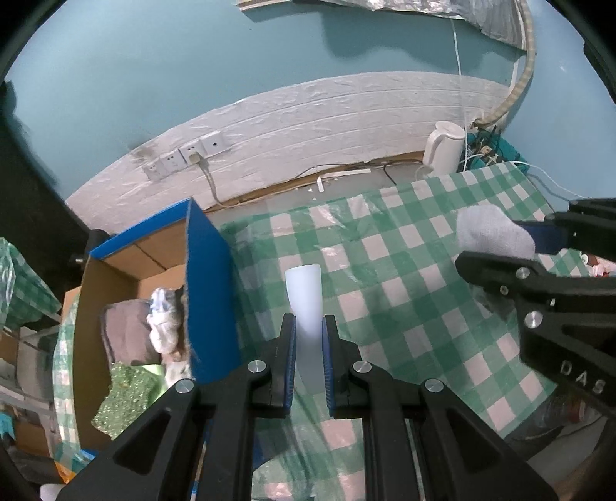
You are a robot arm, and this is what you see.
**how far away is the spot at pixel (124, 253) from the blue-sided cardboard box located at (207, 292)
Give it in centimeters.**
19.5 centimeters

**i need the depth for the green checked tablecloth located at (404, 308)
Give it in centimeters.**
27.0 centimeters

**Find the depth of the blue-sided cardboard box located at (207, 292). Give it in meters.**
0.226 meters

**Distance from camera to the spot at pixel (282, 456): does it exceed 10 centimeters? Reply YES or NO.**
YES

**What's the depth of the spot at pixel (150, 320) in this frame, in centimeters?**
25.2 centimeters

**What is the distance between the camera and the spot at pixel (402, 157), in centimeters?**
89.2 centimeters

